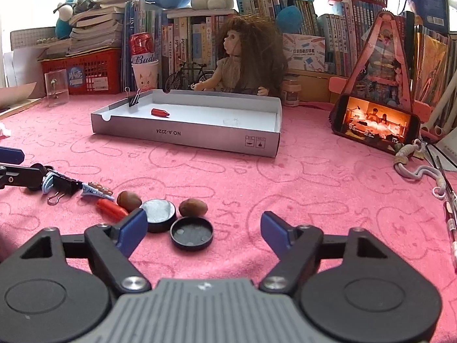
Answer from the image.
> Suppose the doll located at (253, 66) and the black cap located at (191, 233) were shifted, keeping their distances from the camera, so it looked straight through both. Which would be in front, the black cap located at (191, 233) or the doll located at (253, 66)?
The black cap
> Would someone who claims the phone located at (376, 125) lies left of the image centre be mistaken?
Yes
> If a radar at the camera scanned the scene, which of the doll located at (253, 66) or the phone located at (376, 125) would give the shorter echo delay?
The phone
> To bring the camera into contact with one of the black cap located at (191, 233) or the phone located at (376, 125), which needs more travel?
The phone
